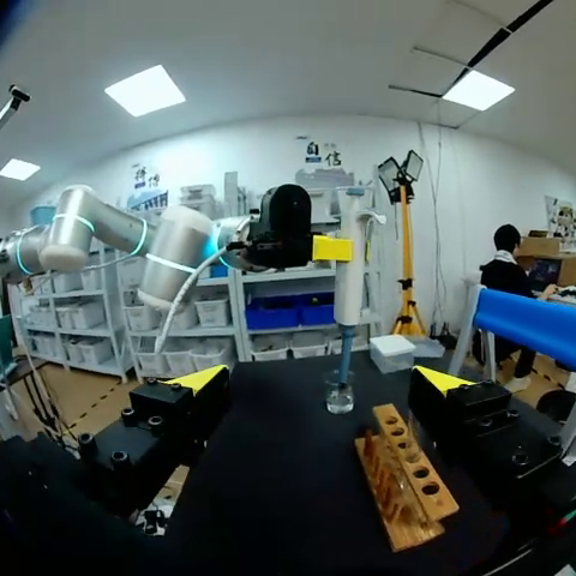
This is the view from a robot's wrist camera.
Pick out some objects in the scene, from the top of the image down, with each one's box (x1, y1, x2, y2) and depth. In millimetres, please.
- white storage bin: [118, 257, 145, 288], 1719 mm
- blue storage bin: [299, 293, 335, 325], 1914 mm
- white storage bin: [194, 295, 230, 328], 1955 mm
- blue storage bin: [245, 296, 300, 330], 1908 mm
- white storage bin: [125, 305, 161, 331], 1813 mm
- white storage bin: [290, 331, 326, 359], 2162 mm
- white storage bin: [370, 335, 415, 373], 660 mm
- white storage bin: [252, 336, 288, 361], 2143 mm
- white storage bin: [190, 338, 234, 371], 1944 mm
- white storage bin: [163, 338, 196, 376], 1883 mm
- white storage bin: [136, 338, 169, 377], 1844 mm

